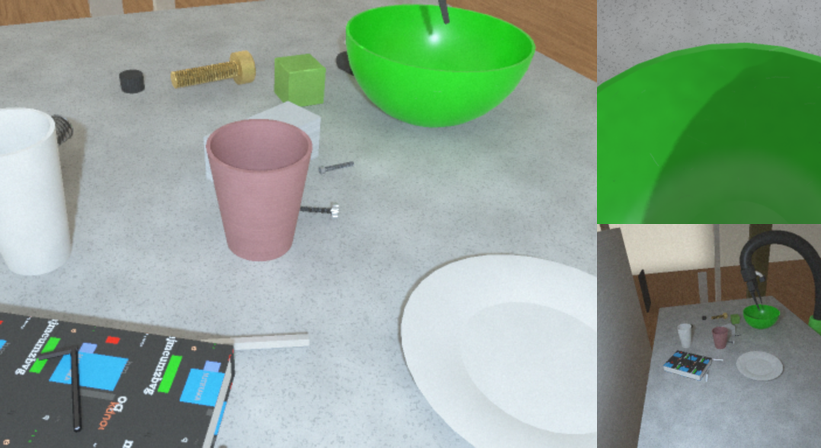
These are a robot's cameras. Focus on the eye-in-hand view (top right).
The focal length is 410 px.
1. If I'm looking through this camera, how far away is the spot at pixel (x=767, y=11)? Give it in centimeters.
30.2 centimeters
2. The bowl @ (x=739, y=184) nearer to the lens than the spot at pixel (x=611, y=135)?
no
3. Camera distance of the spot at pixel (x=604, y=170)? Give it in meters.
0.217 meters
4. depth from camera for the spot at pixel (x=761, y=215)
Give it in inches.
9.6 inches
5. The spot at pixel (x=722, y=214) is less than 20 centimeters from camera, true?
no
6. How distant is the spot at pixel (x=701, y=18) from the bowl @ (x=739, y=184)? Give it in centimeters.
12.6 centimeters
